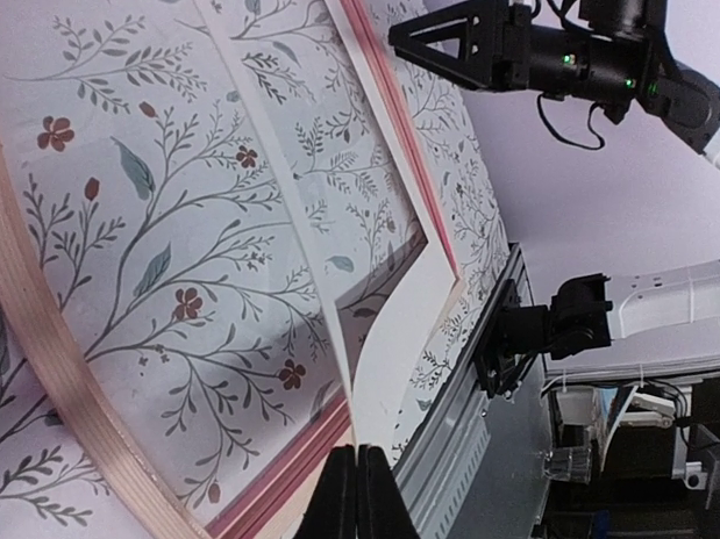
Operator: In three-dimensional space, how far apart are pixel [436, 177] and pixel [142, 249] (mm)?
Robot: 323 millimeters
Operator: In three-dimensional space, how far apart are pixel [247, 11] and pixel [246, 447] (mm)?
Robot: 262 millimeters
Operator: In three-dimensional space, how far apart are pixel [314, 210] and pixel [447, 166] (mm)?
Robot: 243 millimeters
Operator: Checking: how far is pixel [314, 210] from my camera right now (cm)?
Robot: 24.6 centimeters
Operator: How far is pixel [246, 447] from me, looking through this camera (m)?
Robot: 0.179 meters
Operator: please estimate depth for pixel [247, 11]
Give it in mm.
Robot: 216 millimeters
